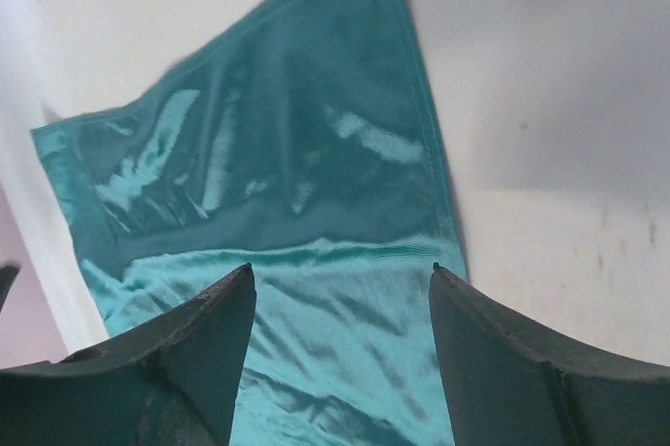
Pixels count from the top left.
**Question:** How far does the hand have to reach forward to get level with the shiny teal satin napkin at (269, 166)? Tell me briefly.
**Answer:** Around 9.5 centimeters to go.

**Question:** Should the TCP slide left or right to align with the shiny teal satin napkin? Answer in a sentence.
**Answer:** For the shiny teal satin napkin, it's left.

